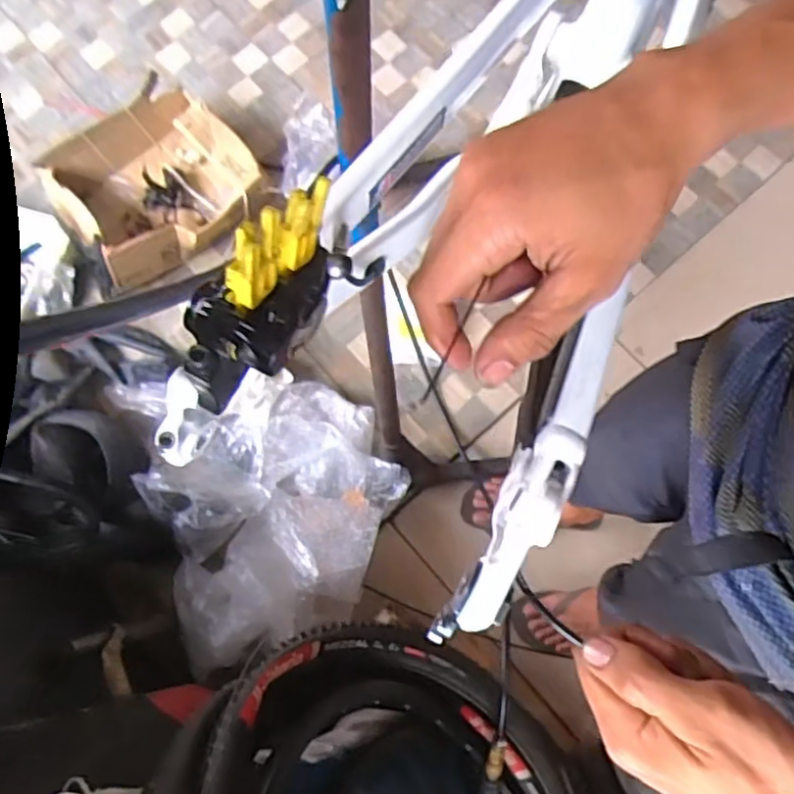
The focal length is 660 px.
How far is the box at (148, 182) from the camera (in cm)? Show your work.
Endpoints: (76, 240), (229, 126)
Actual size: about 41.0 cm
Size in the image = sqrt((229 - 76)^2 + (240 - 126)^2) = 191 px
Depth = focal length * actual size / size in the image = 660 * 41.0 / 191 = 141.7 cm
